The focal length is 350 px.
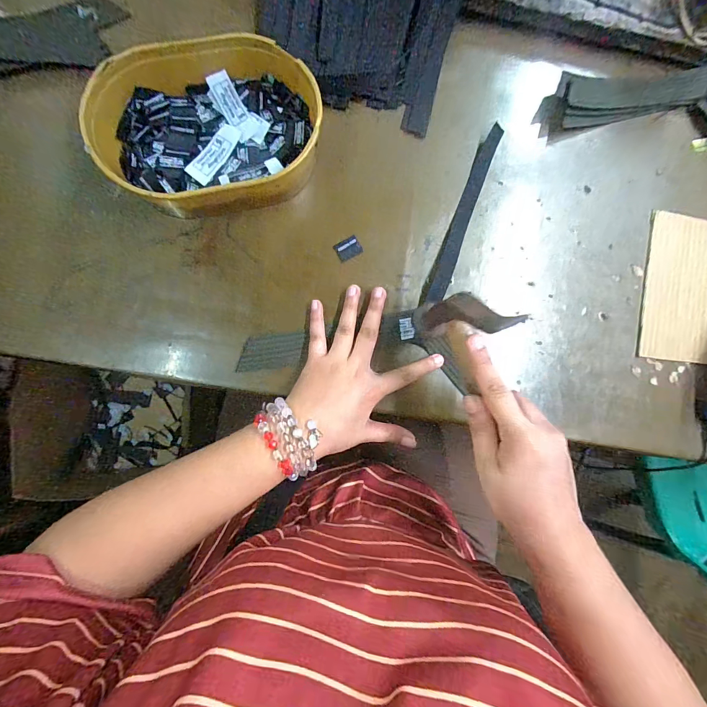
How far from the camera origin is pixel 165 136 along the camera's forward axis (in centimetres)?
31.9

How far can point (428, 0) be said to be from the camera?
0.34 m

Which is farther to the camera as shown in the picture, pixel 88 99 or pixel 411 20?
pixel 411 20

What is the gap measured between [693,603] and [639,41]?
165.1cm

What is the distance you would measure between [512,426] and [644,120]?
0.39 meters

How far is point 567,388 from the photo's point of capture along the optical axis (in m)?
0.36

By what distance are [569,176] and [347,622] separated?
447mm

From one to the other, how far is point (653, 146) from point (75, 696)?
0.65m

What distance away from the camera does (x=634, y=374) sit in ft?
1.19

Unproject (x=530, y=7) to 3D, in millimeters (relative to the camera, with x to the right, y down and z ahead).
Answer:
(180, -351, 353)

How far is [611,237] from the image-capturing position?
1.213 ft

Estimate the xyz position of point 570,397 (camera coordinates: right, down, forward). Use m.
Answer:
(0.223, 0.045, 0.356)

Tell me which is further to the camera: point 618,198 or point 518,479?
point 618,198

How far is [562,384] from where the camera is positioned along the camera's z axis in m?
0.36

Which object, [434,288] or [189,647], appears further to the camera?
[434,288]

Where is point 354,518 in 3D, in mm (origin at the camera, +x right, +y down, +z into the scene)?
(1, 164, 347)

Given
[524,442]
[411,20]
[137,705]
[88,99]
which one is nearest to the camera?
[137,705]

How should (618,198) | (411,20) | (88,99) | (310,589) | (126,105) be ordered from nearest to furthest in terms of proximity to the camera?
1. (310,589)
2. (88,99)
3. (126,105)
4. (411,20)
5. (618,198)

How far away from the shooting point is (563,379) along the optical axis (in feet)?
1.17

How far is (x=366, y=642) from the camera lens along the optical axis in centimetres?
18.9

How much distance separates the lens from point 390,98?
35.5 cm

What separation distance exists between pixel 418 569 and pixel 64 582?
239 millimetres

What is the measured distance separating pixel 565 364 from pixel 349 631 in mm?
310
